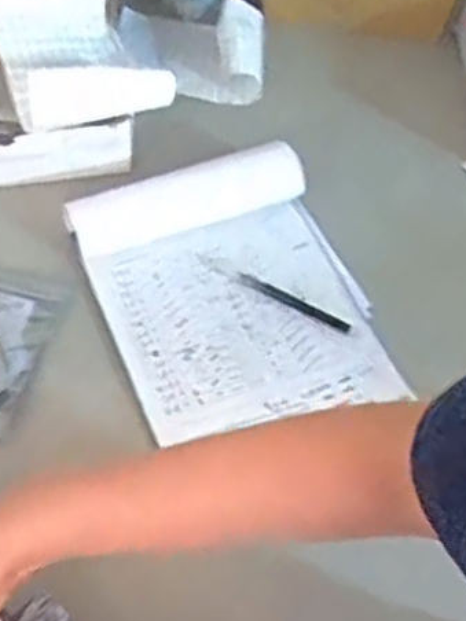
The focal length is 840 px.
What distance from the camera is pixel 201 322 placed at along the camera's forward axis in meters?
0.71

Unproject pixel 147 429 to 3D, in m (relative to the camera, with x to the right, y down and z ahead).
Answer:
(-0.067, 0.093, 0.649)

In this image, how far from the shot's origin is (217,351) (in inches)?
27.47

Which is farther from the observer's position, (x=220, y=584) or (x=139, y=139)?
(x=139, y=139)

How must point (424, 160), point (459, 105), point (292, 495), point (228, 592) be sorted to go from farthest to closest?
point (459, 105)
point (424, 160)
point (228, 592)
point (292, 495)

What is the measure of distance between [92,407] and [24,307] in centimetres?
11.7

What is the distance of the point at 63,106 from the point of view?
2.389 feet

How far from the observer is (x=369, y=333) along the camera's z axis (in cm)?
72.5

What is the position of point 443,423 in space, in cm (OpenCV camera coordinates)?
(9.4, 5.1, 38.5)

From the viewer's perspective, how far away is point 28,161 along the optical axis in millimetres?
743

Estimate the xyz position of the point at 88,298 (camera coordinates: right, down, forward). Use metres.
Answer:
(-0.124, -0.010, 0.709)

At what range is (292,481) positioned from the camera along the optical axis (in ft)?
1.47

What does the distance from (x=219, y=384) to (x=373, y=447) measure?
25.2 centimetres

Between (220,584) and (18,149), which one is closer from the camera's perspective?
(220,584)

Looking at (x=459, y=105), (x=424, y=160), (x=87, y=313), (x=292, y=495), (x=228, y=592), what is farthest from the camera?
(x=459, y=105)

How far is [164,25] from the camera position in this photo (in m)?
0.96

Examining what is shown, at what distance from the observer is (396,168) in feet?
2.63

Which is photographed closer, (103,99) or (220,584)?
(220,584)

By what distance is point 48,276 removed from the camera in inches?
28.33

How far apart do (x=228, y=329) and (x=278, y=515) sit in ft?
0.91

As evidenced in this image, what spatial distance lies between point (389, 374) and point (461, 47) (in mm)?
447

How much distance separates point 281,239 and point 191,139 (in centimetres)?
14.7
